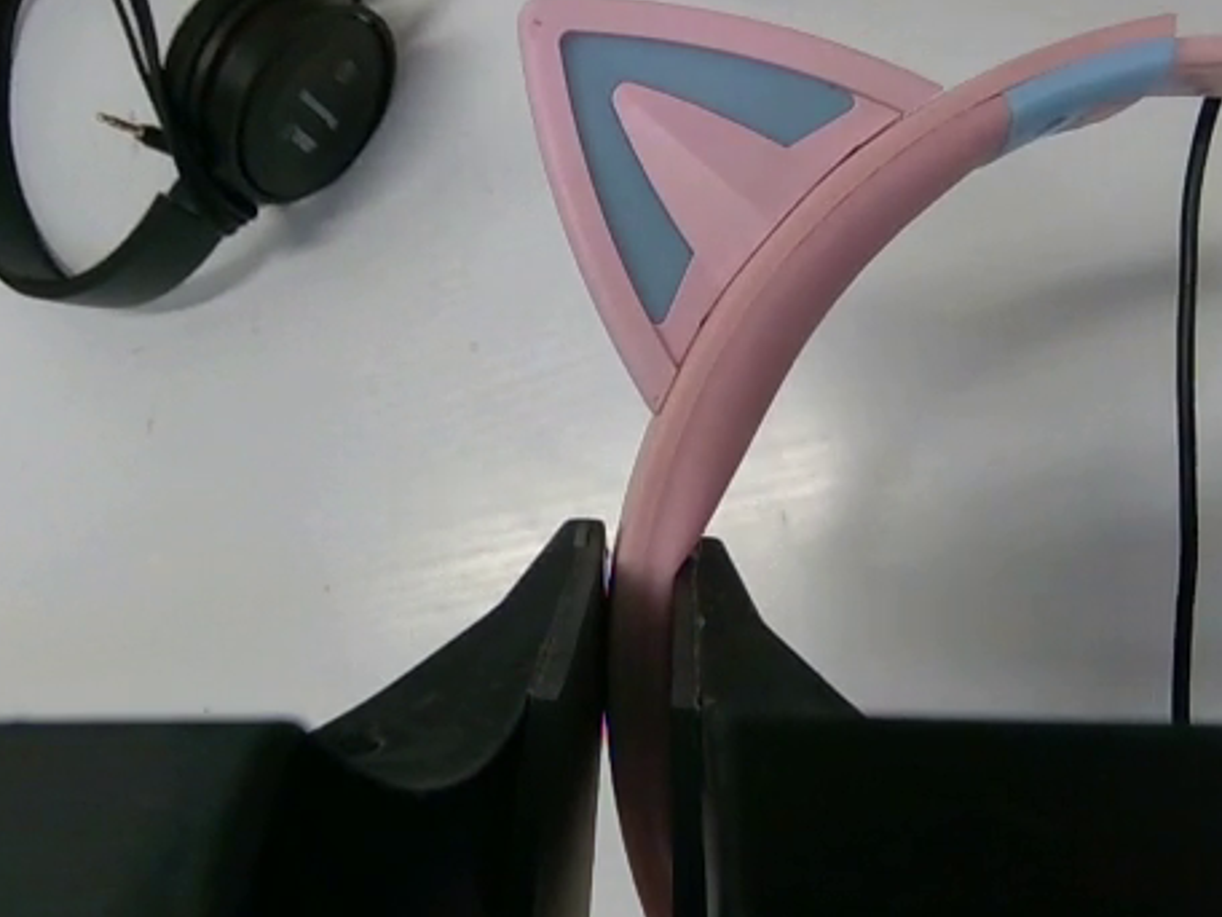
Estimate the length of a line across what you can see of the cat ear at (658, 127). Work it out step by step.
True size ~ 4.5 cm
Endpoints: (527, 10), (773, 229)
Size in pixels = sqrt((773 - 527)**2 + (229 - 10)**2) = 329 px
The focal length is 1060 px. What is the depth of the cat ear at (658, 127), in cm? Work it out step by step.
Distance = focal length * true size / size in pixels = 1060 * 4.5 / 329 = 14.5 cm
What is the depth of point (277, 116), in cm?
29.9
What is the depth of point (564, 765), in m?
0.098
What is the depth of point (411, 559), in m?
0.328
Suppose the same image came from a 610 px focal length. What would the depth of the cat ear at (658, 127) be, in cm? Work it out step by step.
Distance = focal length * true size / size in pixels = 610 * 4.5 / 329 = 8.3 cm
